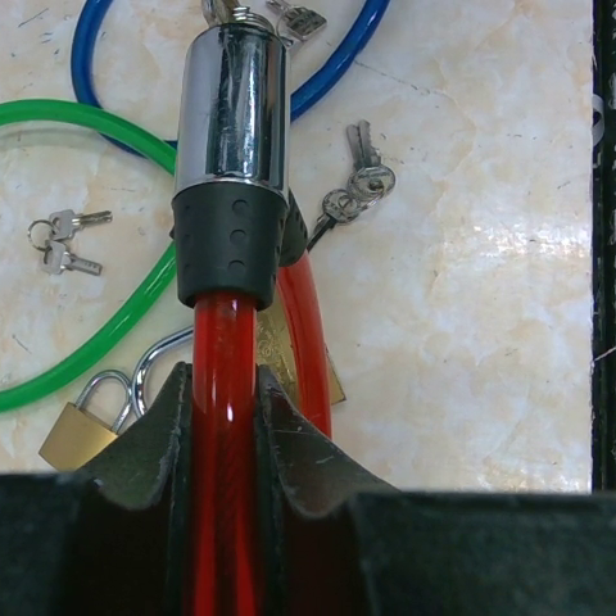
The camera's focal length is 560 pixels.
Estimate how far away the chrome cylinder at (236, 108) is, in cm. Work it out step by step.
Real size ≈ 2.3 cm
Endpoints: (181, 105), (289, 111)
Size in the image = √((289 - 181)² + (111 - 105)²) = 108 px
Distance from the camera = focal length · real size / size in the image = 560 · 2.3 / 108 = 11.9 cm
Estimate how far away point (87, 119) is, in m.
0.313
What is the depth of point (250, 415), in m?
0.109
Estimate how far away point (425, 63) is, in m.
0.284
